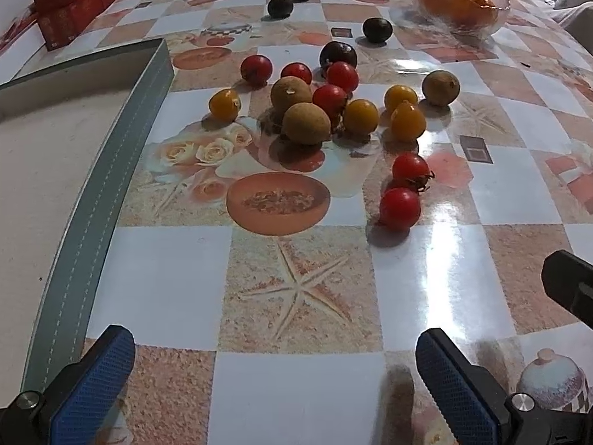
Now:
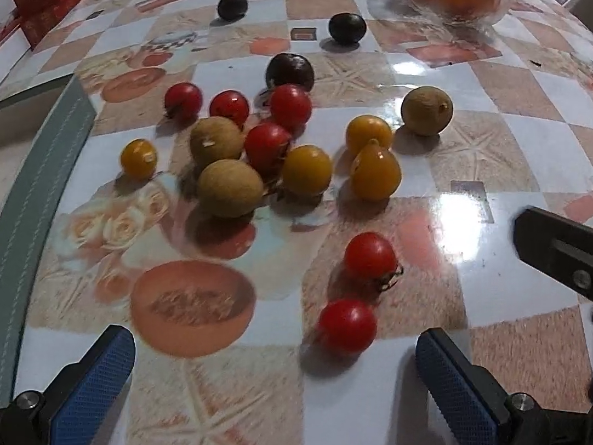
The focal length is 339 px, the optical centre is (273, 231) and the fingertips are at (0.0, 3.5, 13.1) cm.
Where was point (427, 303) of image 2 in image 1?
[450, 206]
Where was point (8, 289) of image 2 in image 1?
[109, 194]
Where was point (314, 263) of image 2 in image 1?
[369, 177]
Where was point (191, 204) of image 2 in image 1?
[271, 137]
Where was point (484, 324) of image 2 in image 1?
[492, 224]
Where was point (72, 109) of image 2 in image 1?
[161, 66]
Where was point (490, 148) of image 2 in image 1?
[487, 118]
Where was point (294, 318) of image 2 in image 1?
[359, 209]
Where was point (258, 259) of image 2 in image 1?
[328, 172]
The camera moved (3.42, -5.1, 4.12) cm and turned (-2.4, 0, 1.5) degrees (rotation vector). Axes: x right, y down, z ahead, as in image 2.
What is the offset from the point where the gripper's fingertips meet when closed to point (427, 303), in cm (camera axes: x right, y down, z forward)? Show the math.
Match in image 1: (450, 206)
Lens distortion: too large to triangulate
Depth by eye ≈ 12.3 cm
Right of the camera ≈ 6.1 cm
Down from the camera ≈ 2.8 cm
Offset = (right, down, depth) − fingertips = (6.1, 2.8, 12.3) − (0.0, 3.5, 13.1) = (6.1, -0.7, -0.8) cm
Would closing now pinch that exact spot? no
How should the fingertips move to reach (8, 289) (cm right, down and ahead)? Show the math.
Match in image 1: (109, 194)
Lens distortion: too large to triangulate
Depth by eye ≈ 11.5 cm
Right of the camera ≈ -11.8 cm
Down from the camera ≈ 2.6 cm
Offset = (right, down, depth) − fingertips = (-11.8, 2.6, 11.5) − (0.0, 3.5, 13.1) = (-11.8, -0.9, -1.6) cm
Would closing now pinch that exact spot? no
